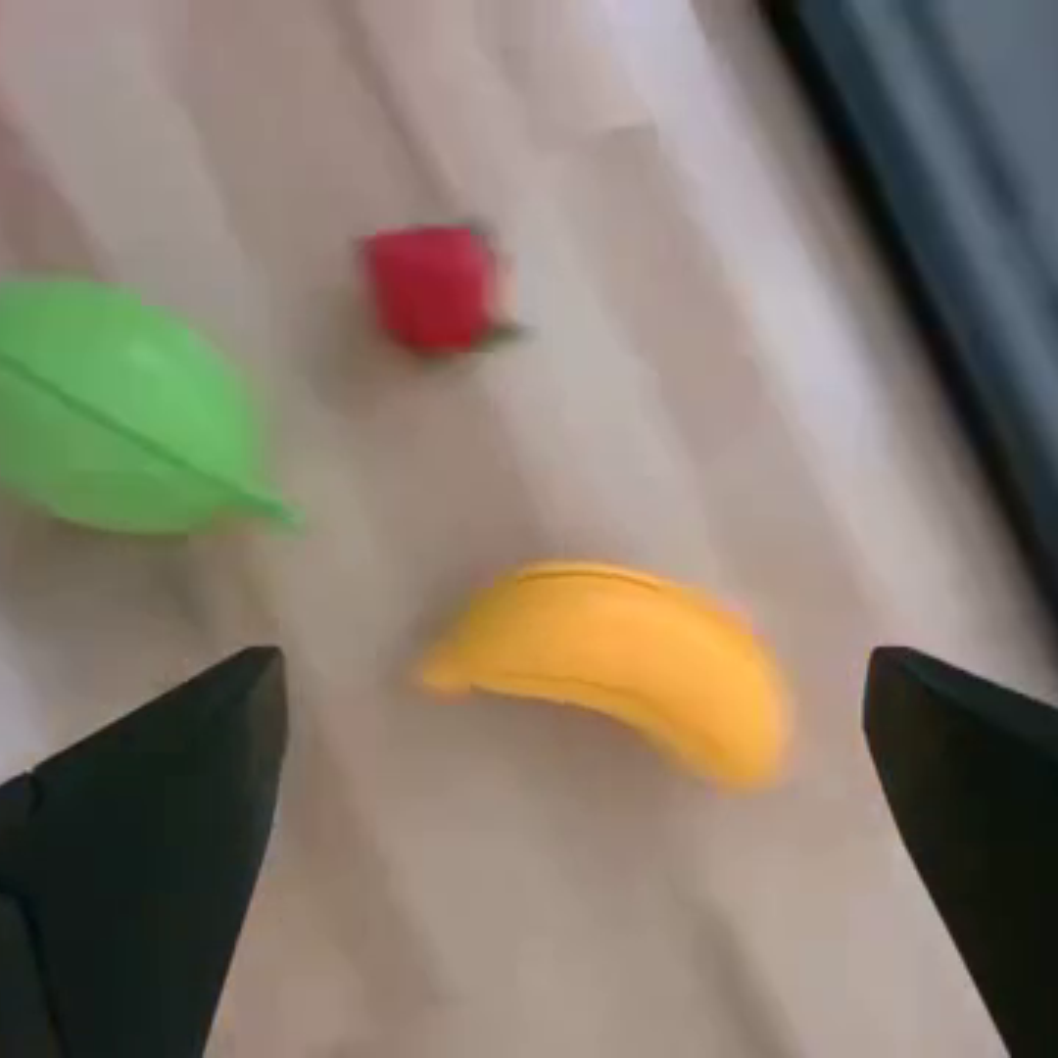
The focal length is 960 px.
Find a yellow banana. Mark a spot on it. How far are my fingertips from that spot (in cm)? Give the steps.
Where the fingertips would meet: at (605, 688), depth ≈ 10.9 cm
Yellow banana: at (592, 636), depth ≈ 23.0 cm
Forward = object depth − fingertip depth = 23.0 − 10.9 = 12.1 cm
Right of the fingertips ≈ 0.9 cm
Down from the fingertips ≈ 0.8 cm
Total distance = √(forward² + right² + down²) = √(12.1² + 0.9² + 0.8²) = 12.2 cm
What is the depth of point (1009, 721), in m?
0.085
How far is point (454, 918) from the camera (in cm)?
23.8
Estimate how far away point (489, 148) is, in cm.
27.4
